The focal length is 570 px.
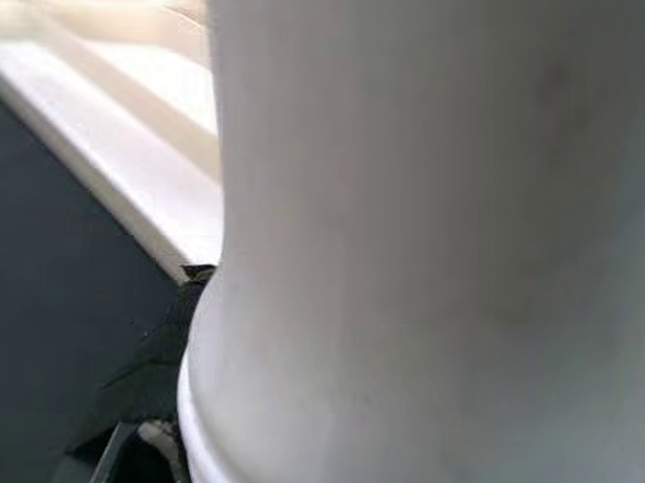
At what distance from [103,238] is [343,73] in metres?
0.25

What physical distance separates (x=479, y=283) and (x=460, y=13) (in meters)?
0.03

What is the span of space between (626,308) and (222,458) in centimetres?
4.5

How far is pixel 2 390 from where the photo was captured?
21.8cm

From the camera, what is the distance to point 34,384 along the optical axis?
219 millimetres

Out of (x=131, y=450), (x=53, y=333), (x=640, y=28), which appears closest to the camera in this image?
(x=640, y=28)

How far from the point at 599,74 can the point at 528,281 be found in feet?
0.07

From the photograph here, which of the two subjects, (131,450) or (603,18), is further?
(131,450)

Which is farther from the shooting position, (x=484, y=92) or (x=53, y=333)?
(x=53, y=333)

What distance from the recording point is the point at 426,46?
1.66 inches

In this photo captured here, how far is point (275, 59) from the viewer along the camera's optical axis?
0.05 m

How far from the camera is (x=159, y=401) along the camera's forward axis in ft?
0.21

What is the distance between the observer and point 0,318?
0.24m

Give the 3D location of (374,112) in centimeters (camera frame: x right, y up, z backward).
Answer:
(0.4, 1.0, -4.5)

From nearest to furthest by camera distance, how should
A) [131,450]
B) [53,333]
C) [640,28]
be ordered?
[640,28] < [131,450] < [53,333]

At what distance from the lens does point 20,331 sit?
238 millimetres

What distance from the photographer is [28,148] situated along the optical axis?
0.34m

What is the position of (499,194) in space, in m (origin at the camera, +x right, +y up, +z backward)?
(0.016, 0.004, -0.049)

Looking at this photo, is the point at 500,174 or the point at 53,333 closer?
the point at 500,174

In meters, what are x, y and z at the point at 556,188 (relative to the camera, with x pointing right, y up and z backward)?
(0.021, 0.005, -0.049)

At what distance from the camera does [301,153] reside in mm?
49

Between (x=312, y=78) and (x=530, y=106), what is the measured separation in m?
0.02
